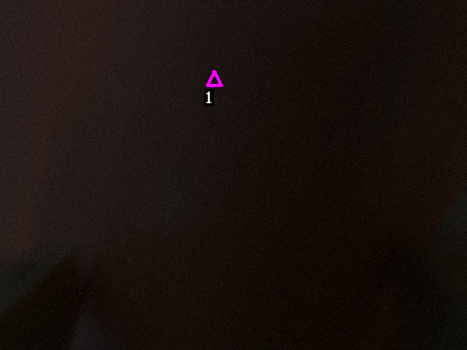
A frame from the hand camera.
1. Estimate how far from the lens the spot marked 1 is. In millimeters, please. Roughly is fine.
81
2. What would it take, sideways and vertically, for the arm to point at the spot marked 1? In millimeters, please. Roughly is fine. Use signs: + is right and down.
-4, -43
